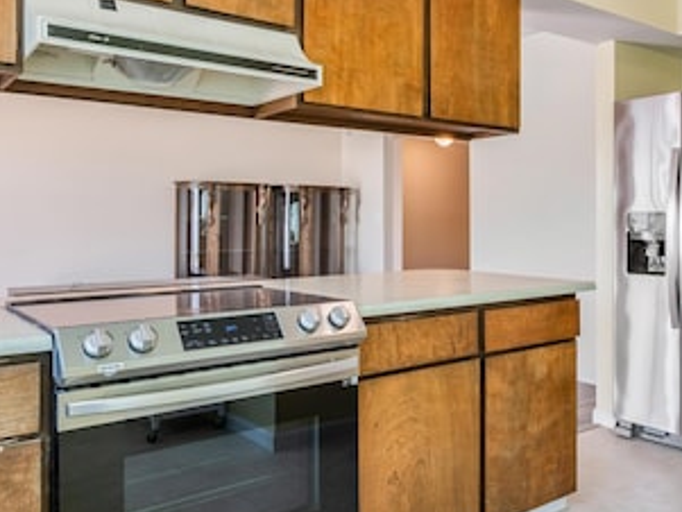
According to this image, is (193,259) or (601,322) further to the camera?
(193,259)

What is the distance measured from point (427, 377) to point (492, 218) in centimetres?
353

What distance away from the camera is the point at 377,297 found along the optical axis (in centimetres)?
228

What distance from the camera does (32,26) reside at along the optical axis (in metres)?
1.94

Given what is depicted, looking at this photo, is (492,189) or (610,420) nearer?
(610,420)

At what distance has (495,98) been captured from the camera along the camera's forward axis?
9.60ft

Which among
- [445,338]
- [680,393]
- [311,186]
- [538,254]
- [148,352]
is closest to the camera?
[148,352]

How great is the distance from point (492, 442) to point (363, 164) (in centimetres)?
463

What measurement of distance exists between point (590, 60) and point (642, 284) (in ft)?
6.47

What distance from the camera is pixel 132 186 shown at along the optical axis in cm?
583

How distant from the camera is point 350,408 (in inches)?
80.5

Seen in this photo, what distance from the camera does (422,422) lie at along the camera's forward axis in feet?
7.54

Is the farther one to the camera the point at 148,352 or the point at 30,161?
the point at 30,161

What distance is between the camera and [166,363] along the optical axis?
5.51ft

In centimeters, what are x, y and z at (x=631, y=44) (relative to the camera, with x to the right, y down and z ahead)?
(170, -124, 375)

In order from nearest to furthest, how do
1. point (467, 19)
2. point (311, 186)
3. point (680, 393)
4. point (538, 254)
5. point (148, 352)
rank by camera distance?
point (148, 352) < point (467, 19) < point (680, 393) < point (538, 254) < point (311, 186)

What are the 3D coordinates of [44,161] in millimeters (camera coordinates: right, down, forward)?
(-2241, -736, 5474)

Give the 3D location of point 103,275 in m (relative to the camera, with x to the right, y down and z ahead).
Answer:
(-1.86, 0.14, 5.69)

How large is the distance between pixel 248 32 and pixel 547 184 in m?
3.42

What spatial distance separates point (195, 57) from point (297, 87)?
409 millimetres

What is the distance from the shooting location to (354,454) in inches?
81.7

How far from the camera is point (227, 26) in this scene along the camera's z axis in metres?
2.27

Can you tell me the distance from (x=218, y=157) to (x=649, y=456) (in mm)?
4370
